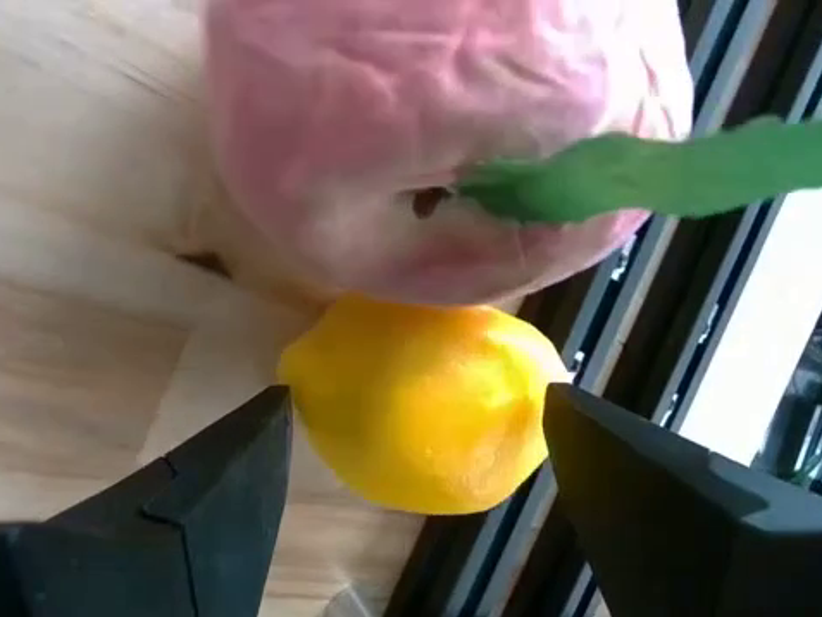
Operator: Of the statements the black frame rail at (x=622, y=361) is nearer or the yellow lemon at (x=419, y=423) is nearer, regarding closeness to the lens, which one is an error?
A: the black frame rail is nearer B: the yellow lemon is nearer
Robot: A
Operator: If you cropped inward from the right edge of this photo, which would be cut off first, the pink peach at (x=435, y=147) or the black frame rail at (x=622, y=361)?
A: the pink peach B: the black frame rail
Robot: B
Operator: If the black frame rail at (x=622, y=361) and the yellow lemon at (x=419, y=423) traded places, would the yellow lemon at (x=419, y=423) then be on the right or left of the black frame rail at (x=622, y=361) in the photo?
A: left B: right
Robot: B
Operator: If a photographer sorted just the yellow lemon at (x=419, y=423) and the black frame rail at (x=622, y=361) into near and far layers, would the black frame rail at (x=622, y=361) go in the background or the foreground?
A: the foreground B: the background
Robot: B
